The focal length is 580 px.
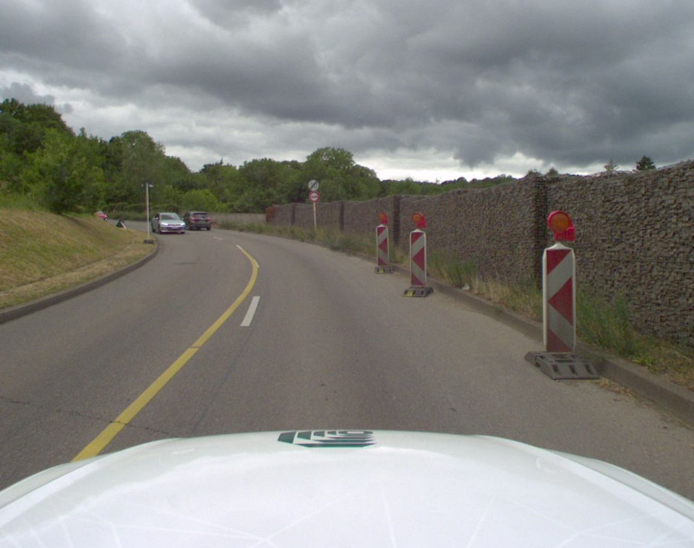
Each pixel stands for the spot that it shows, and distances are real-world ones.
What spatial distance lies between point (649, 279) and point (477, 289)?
379 cm

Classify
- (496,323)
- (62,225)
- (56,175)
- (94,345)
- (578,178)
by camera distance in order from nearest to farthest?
(94,345), (496,323), (578,178), (62,225), (56,175)

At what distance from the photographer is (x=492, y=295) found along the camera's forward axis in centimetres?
962

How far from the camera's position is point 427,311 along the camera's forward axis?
30.7 feet

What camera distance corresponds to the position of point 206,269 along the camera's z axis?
16.7 meters

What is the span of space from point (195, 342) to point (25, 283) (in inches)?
292

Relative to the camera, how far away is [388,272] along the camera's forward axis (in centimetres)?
1498

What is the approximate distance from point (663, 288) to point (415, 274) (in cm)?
532

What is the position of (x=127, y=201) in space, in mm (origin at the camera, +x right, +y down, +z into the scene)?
(-29703, -9677, 76308)

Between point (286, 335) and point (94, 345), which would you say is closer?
point (94, 345)

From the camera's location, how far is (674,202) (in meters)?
6.22

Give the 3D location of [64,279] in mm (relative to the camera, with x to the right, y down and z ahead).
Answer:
(-6456, 125, 12982)

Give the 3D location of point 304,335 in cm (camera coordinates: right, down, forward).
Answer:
(-57, 75, 749)

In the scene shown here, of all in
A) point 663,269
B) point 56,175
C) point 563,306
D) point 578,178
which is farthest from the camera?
point 56,175

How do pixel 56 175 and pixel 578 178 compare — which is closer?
pixel 578 178

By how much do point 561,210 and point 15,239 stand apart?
44.6ft

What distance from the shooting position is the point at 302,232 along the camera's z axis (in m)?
30.0

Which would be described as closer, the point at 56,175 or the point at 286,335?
the point at 286,335

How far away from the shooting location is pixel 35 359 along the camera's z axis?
6.33 metres

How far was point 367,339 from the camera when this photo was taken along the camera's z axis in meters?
7.27

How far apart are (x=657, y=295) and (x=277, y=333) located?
14.6ft

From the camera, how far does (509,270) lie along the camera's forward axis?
34.9 ft

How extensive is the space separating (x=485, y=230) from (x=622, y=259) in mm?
4811
